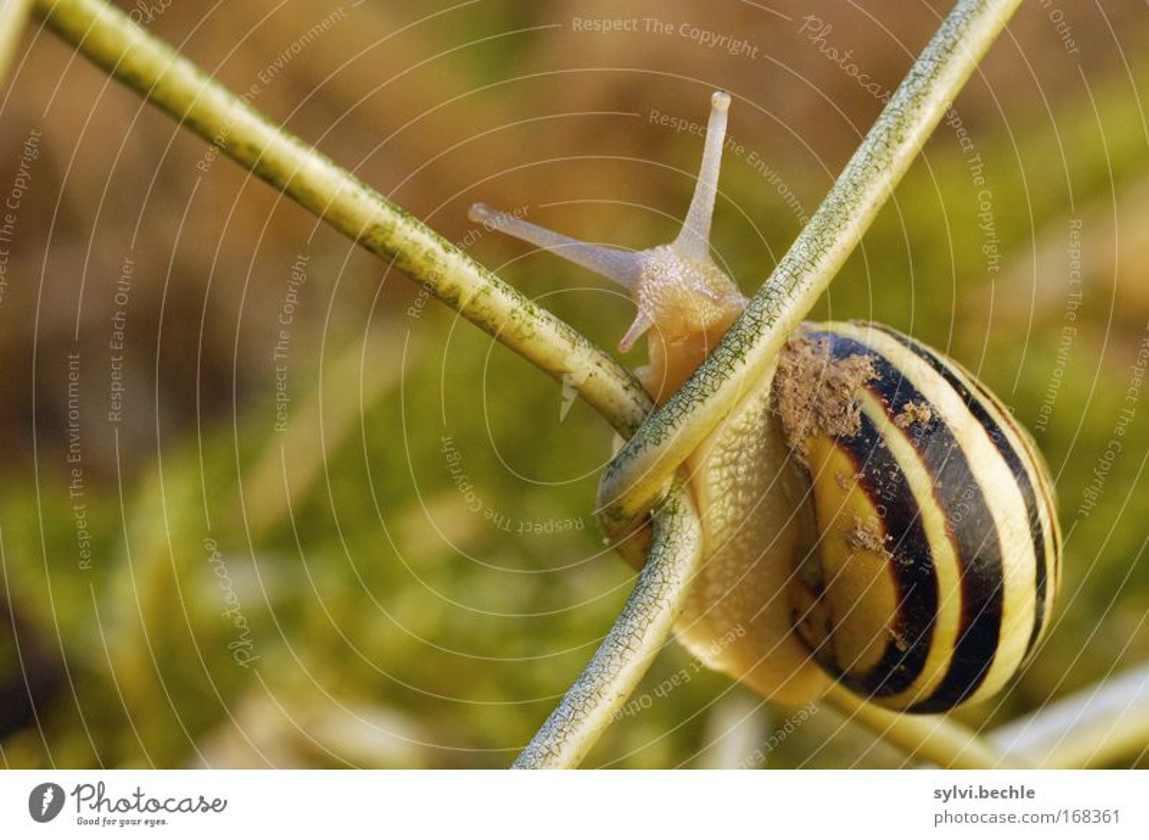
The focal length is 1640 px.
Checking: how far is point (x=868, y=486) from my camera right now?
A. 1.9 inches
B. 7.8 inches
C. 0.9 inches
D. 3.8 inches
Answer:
D
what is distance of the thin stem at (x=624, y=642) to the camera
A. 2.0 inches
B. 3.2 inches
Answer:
B
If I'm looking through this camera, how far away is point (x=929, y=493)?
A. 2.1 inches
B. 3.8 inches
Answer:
B
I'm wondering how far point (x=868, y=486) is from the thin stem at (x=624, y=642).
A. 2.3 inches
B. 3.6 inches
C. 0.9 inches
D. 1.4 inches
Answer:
C
